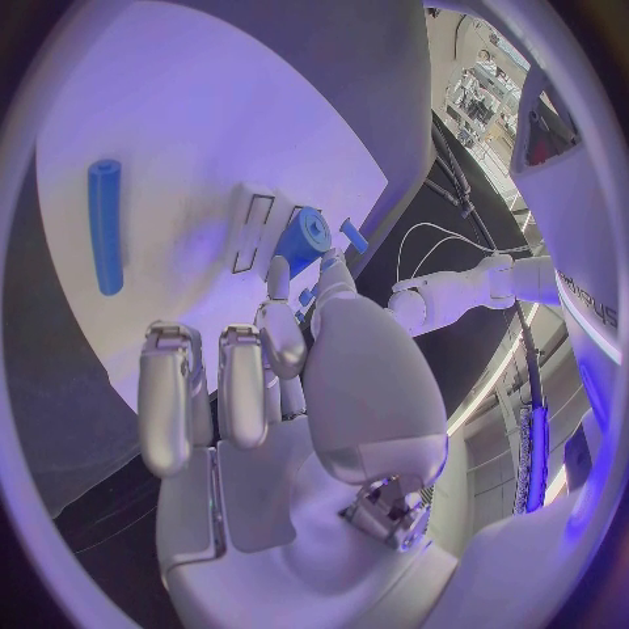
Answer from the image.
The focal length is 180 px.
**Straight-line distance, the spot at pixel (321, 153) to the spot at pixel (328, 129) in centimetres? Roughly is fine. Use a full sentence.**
The distance of the spot at pixel (321, 153) from the spot at pixel (328, 129) is about 2 cm.

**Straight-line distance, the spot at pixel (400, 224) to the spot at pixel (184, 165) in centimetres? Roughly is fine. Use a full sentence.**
The distance of the spot at pixel (400, 224) from the spot at pixel (184, 165) is about 73 cm.

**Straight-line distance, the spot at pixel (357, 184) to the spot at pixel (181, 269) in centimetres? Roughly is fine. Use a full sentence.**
The distance of the spot at pixel (357, 184) from the spot at pixel (181, 269) is about 21 cm.

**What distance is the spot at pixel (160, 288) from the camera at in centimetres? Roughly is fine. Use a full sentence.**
In this image, the depth of the spot at pixel (160, 288) is roughly 10 cm.

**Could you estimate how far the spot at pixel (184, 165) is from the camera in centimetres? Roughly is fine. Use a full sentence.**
Relative to the camera, the spot at pixel (184, 165) sits at a depth of 6 cm.

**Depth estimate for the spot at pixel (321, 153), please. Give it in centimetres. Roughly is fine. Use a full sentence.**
In camera coordinates, the spot at pixel (321, 153) has a depth of 13 cm.

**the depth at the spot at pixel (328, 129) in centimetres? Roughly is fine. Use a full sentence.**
The spot at pixel (328, 129) is at a depth of 11 cm.

